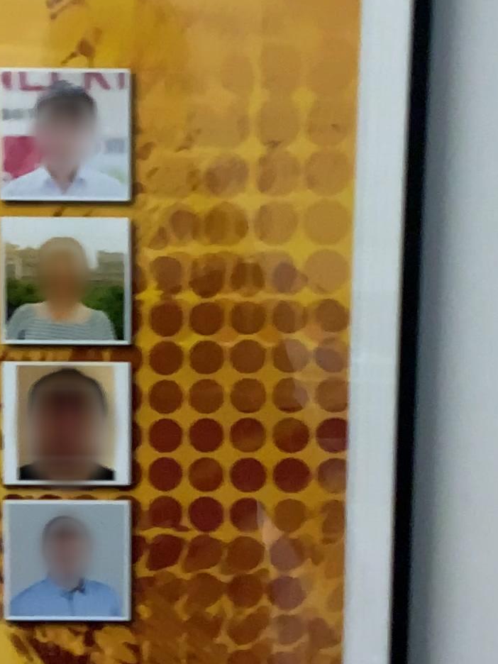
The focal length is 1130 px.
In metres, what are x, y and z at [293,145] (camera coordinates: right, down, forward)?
(0.03, -0.11, 0.64)

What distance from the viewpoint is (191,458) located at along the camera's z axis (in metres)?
0.68

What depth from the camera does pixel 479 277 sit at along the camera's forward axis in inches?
27.0

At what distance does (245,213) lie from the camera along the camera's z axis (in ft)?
2.14

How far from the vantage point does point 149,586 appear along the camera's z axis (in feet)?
2.27

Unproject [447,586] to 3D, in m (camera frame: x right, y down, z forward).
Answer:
(0.12, 0.16, 0.73)

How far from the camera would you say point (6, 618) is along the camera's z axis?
69cm

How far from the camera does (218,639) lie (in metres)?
0.70

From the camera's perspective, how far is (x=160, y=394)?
669mm

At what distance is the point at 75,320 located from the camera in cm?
66

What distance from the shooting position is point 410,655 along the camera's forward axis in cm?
74

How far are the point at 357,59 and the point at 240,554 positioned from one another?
0.30 meters

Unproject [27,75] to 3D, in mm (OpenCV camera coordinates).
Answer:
(-126, -145, 626)
